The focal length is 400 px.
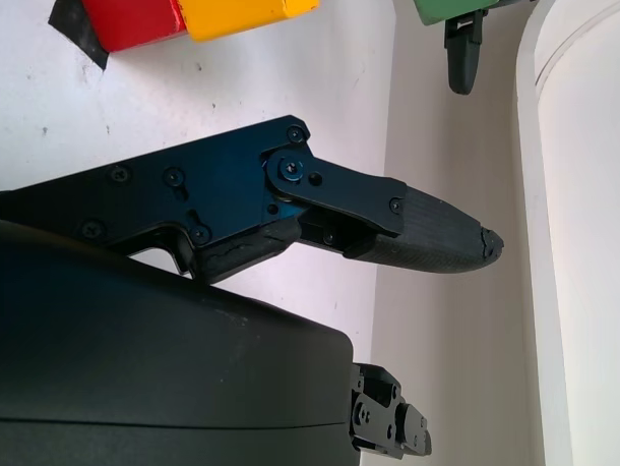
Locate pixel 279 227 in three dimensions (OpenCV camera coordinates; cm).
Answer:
(-0.7, -0.1, 9.0)

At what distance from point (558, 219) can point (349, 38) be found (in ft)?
1.784

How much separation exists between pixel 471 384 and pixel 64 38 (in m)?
0.734

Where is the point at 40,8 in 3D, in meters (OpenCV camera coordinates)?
(-0.113, -0.094, 0.170)

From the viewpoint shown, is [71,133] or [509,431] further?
[509,431]

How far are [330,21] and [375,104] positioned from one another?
0.259 m

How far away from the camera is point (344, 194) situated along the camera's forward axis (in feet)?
0.306

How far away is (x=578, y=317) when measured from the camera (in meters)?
0.697

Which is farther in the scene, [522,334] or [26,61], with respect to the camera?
[522,334]

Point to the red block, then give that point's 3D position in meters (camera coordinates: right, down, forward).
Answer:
(133, 17), at (-0.080, -0.098, 0.183)

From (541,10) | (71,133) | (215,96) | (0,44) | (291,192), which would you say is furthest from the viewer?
(541,10)

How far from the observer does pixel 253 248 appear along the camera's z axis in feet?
0.290

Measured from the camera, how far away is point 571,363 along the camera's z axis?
2.208ft

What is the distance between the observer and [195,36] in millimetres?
183

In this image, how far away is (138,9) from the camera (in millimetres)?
180

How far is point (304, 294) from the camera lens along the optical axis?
1.385 ft

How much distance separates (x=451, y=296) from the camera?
0.762 m
